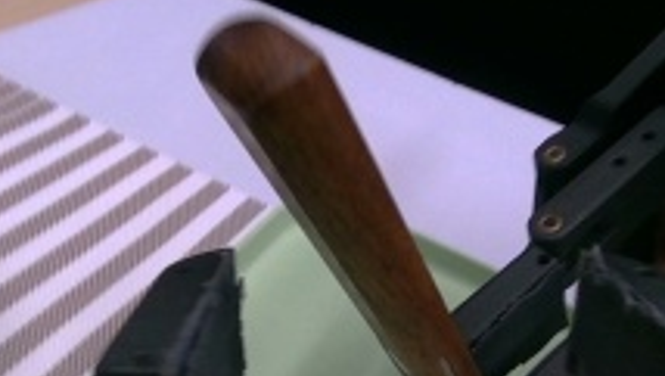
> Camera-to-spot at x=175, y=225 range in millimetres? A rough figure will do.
Around 327 mm.
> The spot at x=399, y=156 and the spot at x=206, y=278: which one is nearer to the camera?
The spot at x=206, y=278.
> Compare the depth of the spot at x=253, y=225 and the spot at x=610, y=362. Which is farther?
The spot at x=253, y=225.
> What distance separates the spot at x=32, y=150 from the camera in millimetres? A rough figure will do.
Around 351 mm.
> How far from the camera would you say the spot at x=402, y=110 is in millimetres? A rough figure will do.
Around 462 mm.
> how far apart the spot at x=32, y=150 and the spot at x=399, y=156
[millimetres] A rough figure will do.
Around 204 mm.
